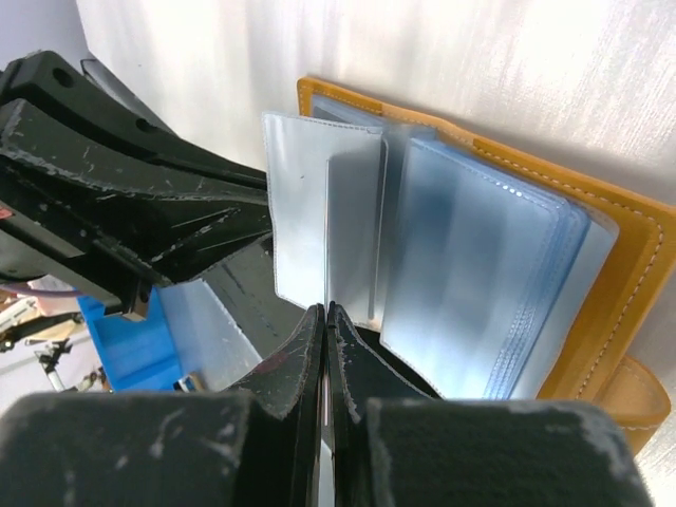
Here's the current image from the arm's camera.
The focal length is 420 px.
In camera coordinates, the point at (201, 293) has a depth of 457 mm.
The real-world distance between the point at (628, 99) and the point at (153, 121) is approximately 404 mm.
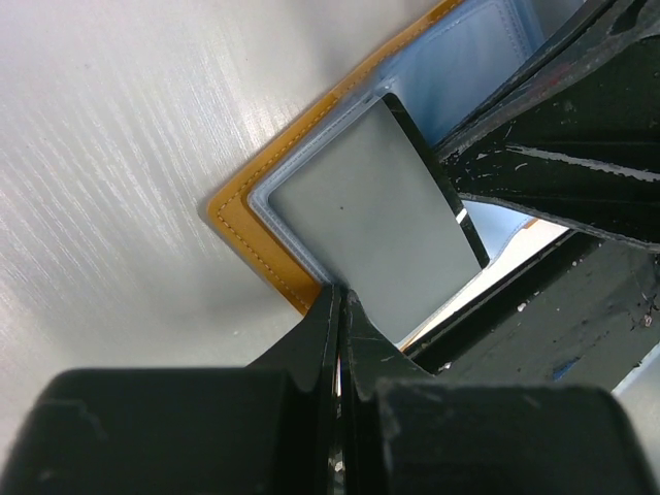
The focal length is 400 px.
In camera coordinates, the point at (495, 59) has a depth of 159 mm.
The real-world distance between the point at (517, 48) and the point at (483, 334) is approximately 132 mm.
